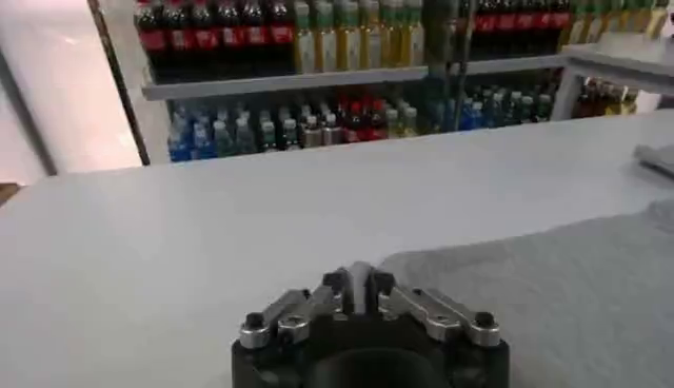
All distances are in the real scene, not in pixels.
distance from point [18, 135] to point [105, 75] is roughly 1.7 ft
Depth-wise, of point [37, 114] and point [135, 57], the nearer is point [135, 57].
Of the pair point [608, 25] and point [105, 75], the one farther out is point [105, 75].
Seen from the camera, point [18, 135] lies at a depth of 5.2 ft.
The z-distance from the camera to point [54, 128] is 5.3 ft.
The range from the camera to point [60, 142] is 5.4 ft.
